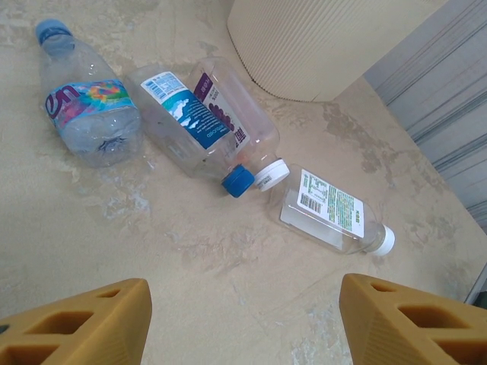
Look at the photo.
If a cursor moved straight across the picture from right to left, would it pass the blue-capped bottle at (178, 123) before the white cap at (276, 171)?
no
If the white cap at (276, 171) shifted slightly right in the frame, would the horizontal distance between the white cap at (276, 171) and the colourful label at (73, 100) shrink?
no
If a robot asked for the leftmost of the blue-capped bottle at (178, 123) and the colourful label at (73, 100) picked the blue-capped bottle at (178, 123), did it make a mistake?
yes
